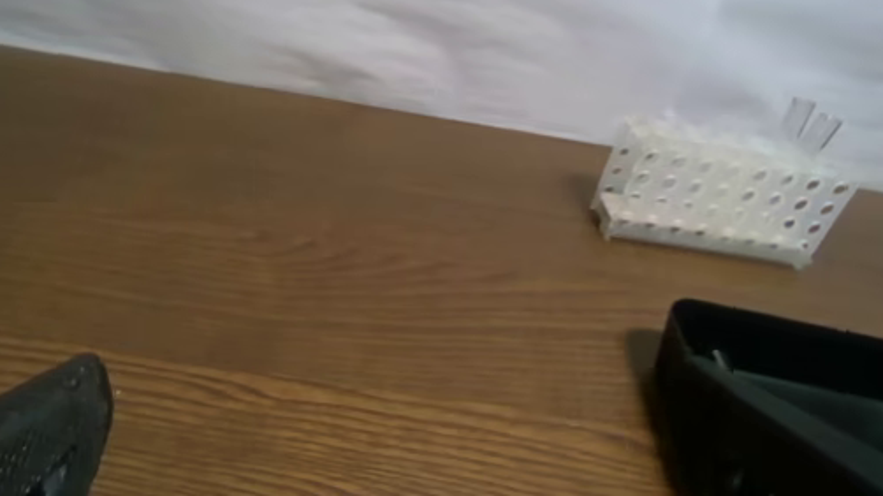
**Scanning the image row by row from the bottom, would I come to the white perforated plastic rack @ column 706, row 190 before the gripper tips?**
No.

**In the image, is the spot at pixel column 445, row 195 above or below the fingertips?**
Above.

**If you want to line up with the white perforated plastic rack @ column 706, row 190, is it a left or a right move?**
Right.

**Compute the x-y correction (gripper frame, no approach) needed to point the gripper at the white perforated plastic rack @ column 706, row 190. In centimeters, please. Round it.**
24 centimeters right, then 14 centimeters down.

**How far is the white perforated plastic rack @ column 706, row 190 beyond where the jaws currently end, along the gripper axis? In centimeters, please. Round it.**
35 centimeters.

